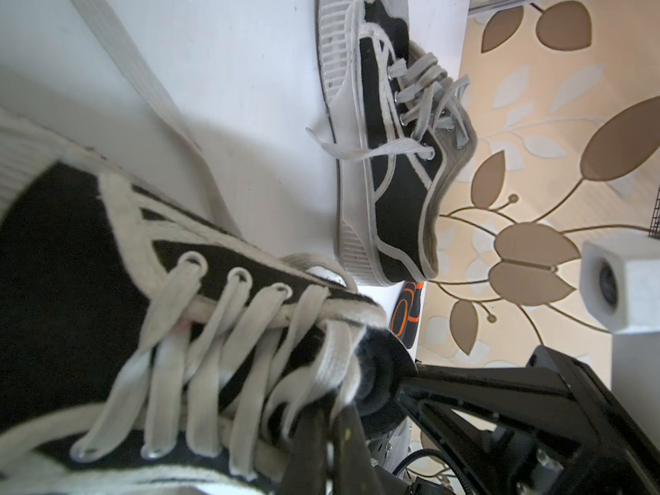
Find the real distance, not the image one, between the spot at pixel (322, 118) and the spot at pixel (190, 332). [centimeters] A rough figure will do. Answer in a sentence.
The straight-line distance between the spot at pixel (322, 118) and the spot at pixel (190, 332) is 17cm.
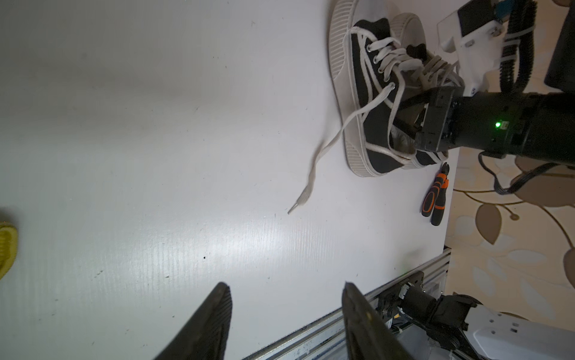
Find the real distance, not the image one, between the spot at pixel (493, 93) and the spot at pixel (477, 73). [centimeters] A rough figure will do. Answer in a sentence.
The straight-line distance between the spot at pixel (493, 93) and the spot at pixel (477, 73) is 3cm.
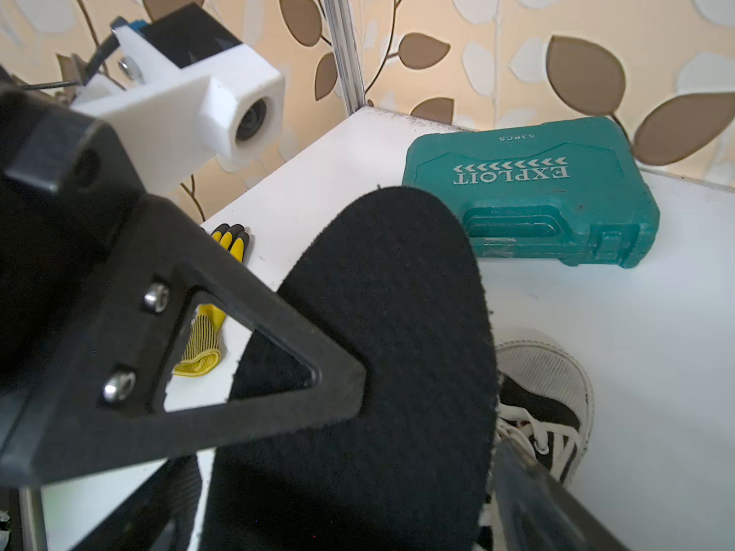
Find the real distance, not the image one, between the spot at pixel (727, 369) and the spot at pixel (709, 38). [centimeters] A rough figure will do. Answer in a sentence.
The straight-line distance between the spot at pixel (727, 369) and the spot at pixel (709, 38) is 30cm.
